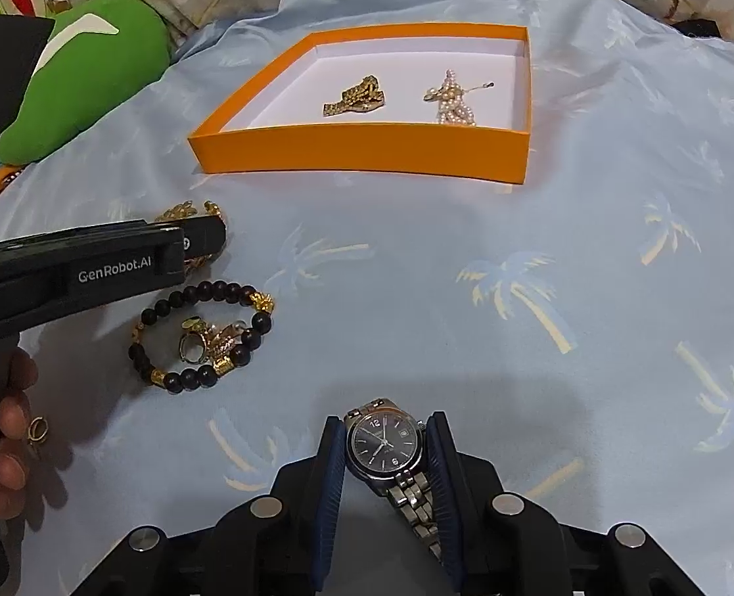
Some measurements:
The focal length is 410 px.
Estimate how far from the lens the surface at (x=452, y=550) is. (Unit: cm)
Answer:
about 7.0 cm
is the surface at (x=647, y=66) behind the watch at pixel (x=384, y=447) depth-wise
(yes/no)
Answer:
yes
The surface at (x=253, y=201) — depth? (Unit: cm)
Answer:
about 22.0 cm
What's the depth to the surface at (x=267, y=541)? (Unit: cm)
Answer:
about 6.6 cm
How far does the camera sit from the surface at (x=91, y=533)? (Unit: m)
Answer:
about 0.114 m
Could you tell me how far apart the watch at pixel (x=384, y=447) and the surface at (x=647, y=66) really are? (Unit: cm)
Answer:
about 37.0 cm
